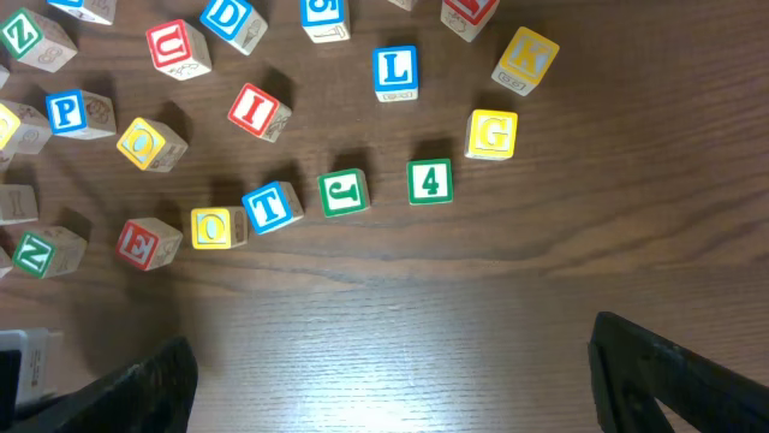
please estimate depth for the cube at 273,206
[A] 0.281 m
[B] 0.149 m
A

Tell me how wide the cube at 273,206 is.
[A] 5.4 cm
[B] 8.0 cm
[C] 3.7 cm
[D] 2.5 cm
C

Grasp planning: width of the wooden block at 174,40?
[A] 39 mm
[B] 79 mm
A

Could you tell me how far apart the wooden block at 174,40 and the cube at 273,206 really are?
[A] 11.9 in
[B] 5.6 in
B

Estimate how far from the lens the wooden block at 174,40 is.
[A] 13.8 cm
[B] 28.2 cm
B

